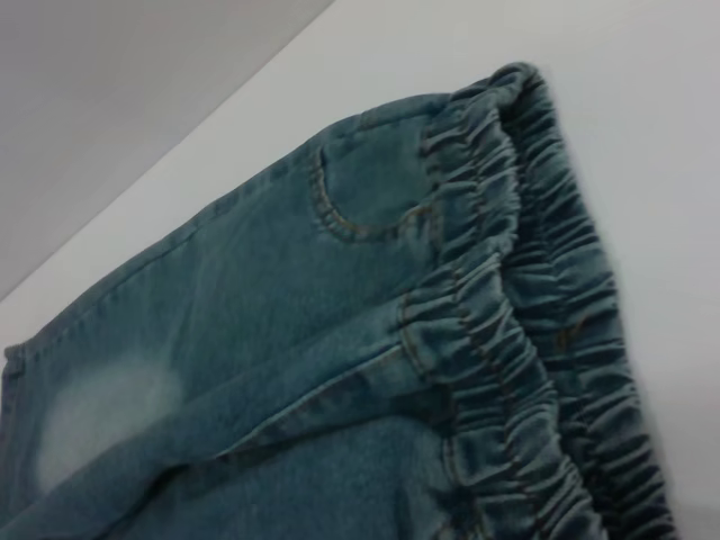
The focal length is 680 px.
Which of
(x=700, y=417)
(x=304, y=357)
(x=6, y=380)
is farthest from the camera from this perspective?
(x=6, y=380)

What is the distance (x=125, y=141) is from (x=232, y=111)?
9.4 cm

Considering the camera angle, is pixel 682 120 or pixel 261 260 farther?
pixel 261 260

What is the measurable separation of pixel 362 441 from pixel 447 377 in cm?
5.1

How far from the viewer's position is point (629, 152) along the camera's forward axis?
25.5 centimetres

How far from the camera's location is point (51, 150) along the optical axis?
51.0cm

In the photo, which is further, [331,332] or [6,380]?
[6,380]

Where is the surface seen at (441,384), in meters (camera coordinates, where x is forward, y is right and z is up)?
(0.251, 0.027, -0.041)

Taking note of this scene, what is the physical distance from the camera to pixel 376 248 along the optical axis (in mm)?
317

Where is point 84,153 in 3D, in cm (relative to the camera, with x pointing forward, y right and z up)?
(51.8, -21.3, 8.9)

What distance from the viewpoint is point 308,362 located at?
28.1 centimetres

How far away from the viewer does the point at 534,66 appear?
0.951 feet

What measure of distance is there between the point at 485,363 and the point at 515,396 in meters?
0.015

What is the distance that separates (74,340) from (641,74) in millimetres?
426

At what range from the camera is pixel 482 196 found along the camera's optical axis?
273 millimetres

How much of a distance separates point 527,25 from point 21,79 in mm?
330

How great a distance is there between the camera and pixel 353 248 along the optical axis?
0.328 m

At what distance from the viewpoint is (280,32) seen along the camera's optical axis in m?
0.451

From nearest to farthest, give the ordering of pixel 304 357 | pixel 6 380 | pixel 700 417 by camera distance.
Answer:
pixel 700 417 < pixel 304 357 < pixel 6 380

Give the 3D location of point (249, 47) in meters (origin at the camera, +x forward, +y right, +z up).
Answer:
(0.458, -0.079, 0.150)

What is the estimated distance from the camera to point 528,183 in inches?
10.79

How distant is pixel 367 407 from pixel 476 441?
2.04 inches

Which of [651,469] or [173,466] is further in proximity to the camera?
[173,466]
